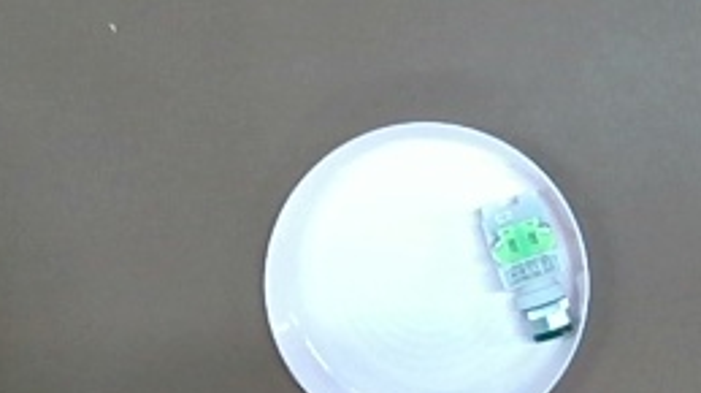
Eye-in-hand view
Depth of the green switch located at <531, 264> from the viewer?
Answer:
58.1 cm
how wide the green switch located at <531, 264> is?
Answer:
4.0 cm
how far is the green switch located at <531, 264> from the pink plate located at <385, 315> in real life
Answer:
9.2 cm
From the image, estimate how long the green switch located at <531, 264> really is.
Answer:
8.1 cm
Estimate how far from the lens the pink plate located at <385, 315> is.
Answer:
60.9 cm
